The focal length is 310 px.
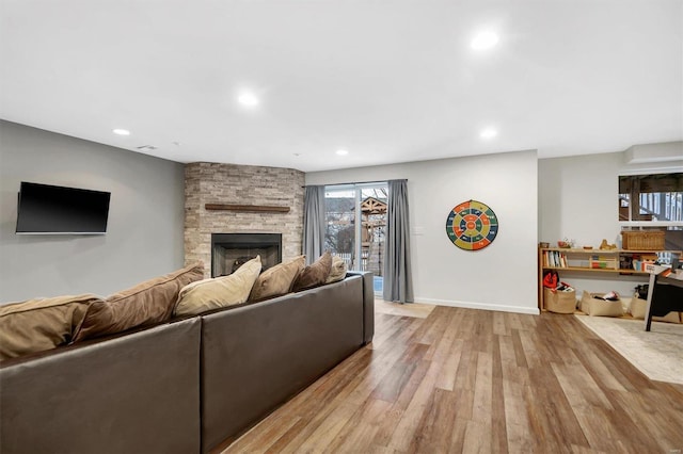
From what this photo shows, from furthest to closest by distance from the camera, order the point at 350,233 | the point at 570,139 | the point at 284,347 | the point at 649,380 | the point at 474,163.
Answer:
the point at 350,233 → the point at 474,163 → the point at 570,139 → the point at 649,380 → the point at 284,347

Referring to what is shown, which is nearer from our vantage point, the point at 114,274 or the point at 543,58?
the point at 543,58

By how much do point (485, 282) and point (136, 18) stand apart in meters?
4.91

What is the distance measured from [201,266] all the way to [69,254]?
3299 millimetres

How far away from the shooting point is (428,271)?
5121mm

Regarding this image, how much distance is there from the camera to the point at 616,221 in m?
4.62

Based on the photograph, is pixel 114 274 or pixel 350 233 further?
pixel 350 233

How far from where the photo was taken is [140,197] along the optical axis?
15.7ft

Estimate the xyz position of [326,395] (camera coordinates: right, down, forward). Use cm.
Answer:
(-11, 117, 215)

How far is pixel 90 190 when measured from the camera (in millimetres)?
4125

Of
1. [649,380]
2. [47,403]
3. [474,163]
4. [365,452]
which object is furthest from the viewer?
[474,163]

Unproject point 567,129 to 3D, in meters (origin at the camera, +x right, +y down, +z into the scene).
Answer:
(2.62, -1.13, 3.61)

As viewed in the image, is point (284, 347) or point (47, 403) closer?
point (47, 403)

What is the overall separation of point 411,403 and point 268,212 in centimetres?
424

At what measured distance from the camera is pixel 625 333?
3539 mm

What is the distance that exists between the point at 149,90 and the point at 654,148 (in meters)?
6.01

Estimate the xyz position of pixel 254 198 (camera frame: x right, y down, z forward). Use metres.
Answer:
(-1.54, -0.50, 5.52)

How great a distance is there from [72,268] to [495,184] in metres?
5.94

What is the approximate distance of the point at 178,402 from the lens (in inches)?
55.2

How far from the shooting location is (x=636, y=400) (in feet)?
6.95

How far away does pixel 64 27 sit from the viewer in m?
1.85

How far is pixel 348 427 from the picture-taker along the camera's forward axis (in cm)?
180

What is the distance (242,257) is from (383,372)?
3.85 m
